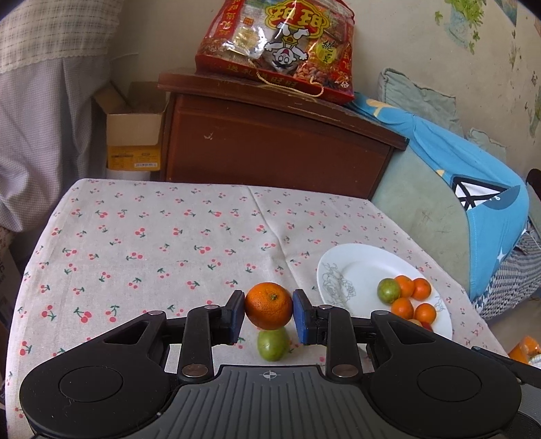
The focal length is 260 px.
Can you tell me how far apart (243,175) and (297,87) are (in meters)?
0.301

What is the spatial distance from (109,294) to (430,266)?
1.563 ft

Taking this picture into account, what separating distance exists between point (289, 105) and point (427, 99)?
2.404 ft

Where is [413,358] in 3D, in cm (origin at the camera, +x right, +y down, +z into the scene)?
(4.1, 4.0, 5.7)

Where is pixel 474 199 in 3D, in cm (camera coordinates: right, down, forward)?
(34.2, -3.9, 32.9)

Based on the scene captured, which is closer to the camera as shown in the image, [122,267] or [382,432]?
[382,432]

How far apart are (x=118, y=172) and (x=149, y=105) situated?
0.305m

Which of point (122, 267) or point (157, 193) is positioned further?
point (157, 193)

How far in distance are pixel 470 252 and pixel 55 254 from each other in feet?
1.896

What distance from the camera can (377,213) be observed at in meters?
0.511

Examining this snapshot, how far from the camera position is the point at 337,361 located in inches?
2.47

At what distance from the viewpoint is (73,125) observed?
14.05 inches

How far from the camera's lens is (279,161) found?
455 millimetres

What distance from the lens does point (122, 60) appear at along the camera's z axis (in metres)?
0.569

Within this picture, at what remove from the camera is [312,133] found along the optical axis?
43.7cm

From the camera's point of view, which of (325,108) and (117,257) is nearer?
(117,257)

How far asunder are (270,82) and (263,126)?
0.790ft

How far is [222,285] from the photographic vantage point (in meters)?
0.250

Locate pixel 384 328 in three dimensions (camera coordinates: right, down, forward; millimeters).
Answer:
(41, 38, 79)

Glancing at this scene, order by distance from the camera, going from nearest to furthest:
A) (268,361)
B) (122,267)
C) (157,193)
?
(268,361) < (122,267) < (157,193)

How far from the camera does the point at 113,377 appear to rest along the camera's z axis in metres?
0.048

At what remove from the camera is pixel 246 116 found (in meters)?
0.392

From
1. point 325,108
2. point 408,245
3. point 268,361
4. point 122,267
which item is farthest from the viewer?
point 408,245
